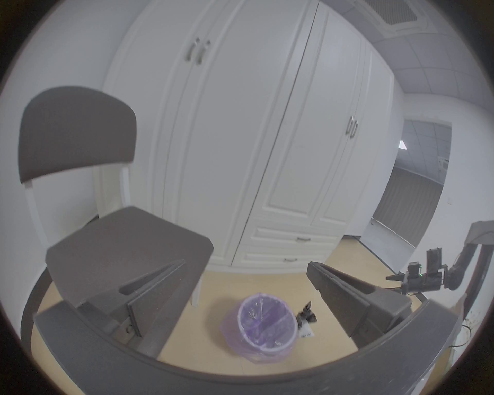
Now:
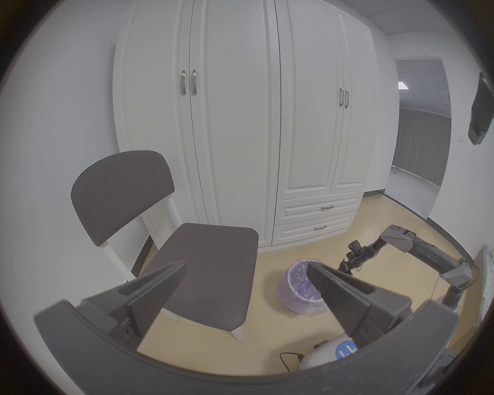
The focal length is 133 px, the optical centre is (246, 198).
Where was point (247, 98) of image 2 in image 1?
[252, 89]
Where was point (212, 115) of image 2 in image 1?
[208, 91]
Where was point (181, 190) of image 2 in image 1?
[143, 165]
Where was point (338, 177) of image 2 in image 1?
[323, 208]
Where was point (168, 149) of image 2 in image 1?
[147, 113]
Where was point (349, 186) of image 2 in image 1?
[332, 222]
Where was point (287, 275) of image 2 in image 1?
[239, 309]
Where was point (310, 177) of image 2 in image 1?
[294, 199]
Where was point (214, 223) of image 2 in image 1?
[169, 219]
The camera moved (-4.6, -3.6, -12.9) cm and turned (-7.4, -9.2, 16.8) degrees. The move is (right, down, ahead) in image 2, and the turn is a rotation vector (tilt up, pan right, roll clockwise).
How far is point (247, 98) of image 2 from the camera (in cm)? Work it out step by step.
Match in image 1: (252, 89)
Lens distortion: too large to triangulate
Depth: about 49.5 cm
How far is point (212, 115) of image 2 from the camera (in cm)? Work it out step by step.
Match in image 1: (208, 91)
Lens distortion: too large to triangulate
Depth: about 50.4 cm
